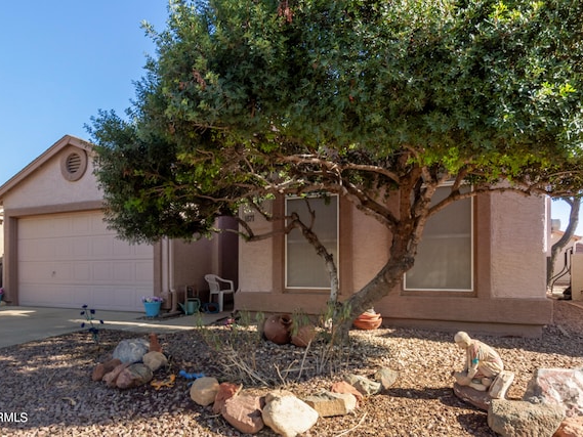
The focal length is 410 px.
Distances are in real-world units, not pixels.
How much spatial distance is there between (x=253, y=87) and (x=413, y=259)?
123 inches

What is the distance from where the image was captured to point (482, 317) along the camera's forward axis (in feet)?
22.1

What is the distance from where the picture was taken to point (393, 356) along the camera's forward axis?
528 centimetres

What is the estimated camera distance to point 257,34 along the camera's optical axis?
3.59 meters

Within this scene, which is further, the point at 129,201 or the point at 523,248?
the point at 523,248

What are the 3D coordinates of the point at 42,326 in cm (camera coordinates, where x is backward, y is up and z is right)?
(-781, -212, -486)

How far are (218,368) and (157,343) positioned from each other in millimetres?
967

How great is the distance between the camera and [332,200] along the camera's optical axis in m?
7.83

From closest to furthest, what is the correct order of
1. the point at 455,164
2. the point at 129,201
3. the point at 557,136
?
the point at 557,136
the point at 455,164
the point at 129,201

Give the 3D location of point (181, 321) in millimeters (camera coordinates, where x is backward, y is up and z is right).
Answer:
(-8457, -2171, -2302)

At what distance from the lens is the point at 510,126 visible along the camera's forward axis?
3.27m

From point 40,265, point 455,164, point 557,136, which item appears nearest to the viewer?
point 557,136

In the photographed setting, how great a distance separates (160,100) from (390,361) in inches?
159

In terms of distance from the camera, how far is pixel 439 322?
7031mm

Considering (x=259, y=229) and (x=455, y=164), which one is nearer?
(x=455, y=164)

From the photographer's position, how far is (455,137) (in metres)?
3.70

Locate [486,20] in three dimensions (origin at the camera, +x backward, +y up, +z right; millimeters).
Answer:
(-3330, 1610, 1583)

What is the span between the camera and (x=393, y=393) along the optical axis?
4.11m

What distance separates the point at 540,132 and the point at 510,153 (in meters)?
0.47

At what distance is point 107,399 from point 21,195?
9909 millimetres

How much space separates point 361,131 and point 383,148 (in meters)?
0.31

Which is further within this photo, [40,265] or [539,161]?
[40,265]

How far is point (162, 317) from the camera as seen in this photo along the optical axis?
8.95 meters
